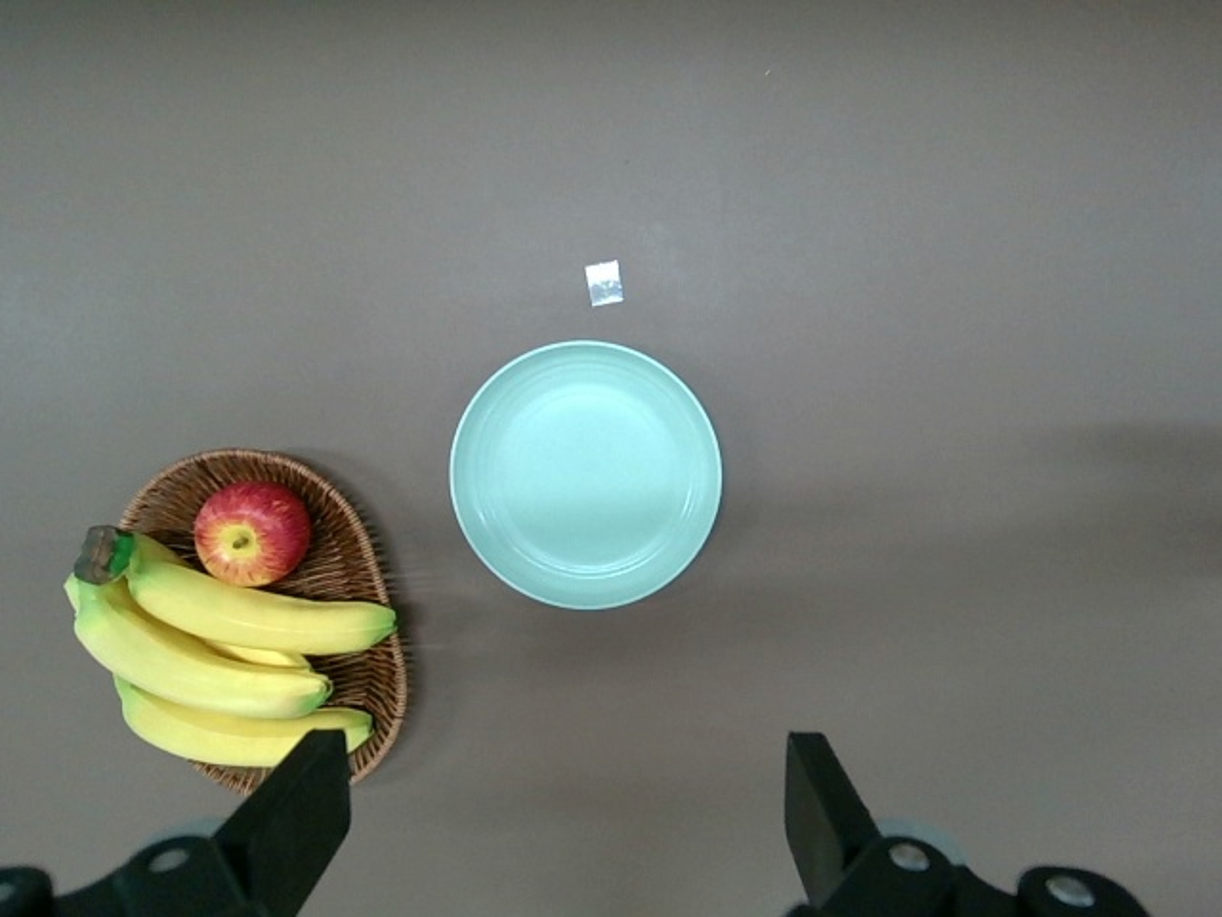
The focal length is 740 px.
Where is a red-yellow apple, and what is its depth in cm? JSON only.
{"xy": [252, 526], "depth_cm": 51.0}
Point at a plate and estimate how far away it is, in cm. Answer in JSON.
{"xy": [583, 457], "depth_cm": 55.7}
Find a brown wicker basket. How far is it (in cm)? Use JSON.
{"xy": [340, 568], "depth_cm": 57.3}
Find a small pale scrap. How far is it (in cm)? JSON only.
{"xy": [604, 285], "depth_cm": 54.4}
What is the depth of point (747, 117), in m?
0.522
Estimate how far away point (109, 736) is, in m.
0.616
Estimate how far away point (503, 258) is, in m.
0.544
